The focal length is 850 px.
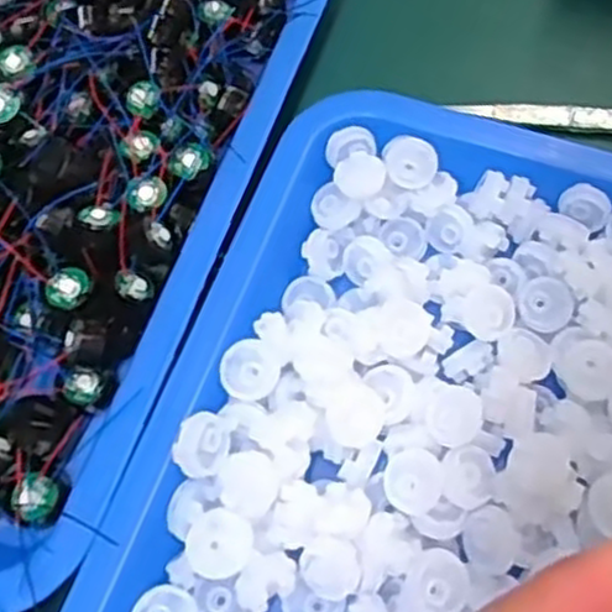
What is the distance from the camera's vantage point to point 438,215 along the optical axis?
34.6 centimetres

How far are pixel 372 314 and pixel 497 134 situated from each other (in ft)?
0.305

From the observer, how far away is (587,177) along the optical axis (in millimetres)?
332

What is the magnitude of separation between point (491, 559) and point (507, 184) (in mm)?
140

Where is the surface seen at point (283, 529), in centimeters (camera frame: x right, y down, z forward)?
(-0.6, 7.2, 30.6)

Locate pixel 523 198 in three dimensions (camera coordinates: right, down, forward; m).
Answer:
(0.088, -0.043, 0.333)

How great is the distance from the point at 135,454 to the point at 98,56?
6.16 inches

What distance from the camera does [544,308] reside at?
1.073ft

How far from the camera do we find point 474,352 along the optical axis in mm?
323

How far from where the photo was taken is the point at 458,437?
311 mm

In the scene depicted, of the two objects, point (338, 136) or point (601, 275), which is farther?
point (338, 136)

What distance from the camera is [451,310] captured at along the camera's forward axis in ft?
1.089

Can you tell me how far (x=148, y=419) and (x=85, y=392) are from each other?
36 mm

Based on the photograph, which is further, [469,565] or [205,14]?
[205,14]

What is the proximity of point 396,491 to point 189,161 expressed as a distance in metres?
0.151

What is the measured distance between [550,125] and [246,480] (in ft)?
0.656

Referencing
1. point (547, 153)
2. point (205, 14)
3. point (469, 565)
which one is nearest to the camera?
point (469, 565)

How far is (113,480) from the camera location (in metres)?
0.315

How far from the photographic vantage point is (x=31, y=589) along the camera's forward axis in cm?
30.1

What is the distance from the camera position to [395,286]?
32.8cm

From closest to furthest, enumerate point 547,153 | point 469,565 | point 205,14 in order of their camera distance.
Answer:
point 469,565 → point 547,153 → point 205,14

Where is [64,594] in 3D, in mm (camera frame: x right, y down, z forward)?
(-74, 88, 303)
